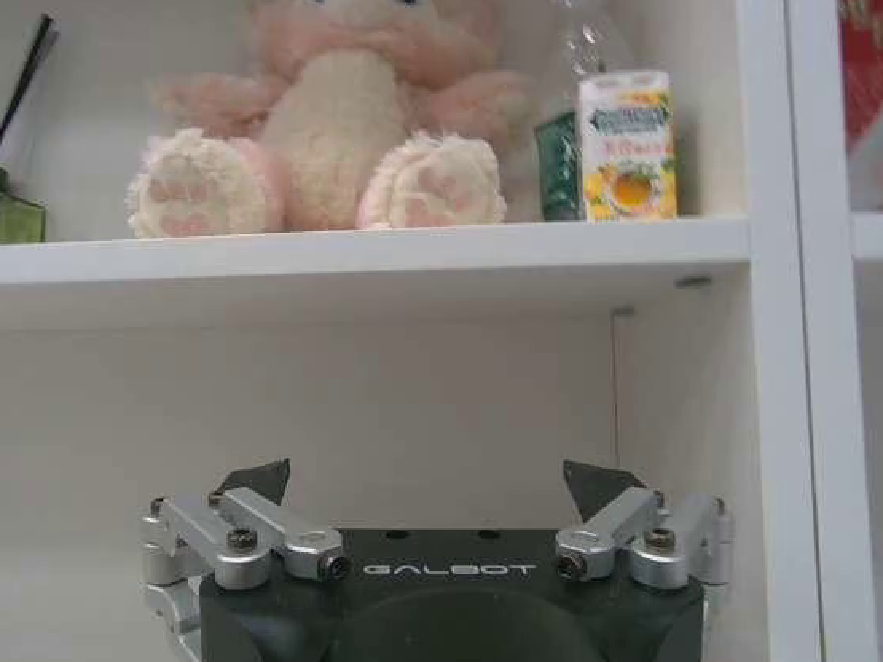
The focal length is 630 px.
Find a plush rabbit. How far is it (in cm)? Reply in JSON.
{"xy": [375, 120], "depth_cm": 38.5}
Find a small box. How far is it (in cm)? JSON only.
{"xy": [625, 123], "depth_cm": 28.7}
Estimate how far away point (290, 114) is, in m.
0.392
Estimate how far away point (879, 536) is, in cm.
44.1
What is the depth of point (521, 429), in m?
0.475
